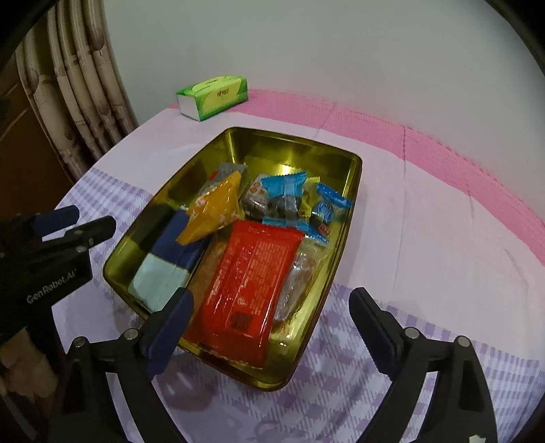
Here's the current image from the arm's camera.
(1) What's the range from the camera to the yellow pack at pixel (x=217, y=208)?
Solution: The camera is 17.0 cm from the yellow pack at pixel (x=217, y=208).
(2) Does the red pack at pixel (x=249, y=279) measure less than 12 cm from side to side? (Y/N)
Solution: Y.
(3) Depth to the green tissue box at pixel (x=215, y=95), please.
Solution: 35.1 cm.
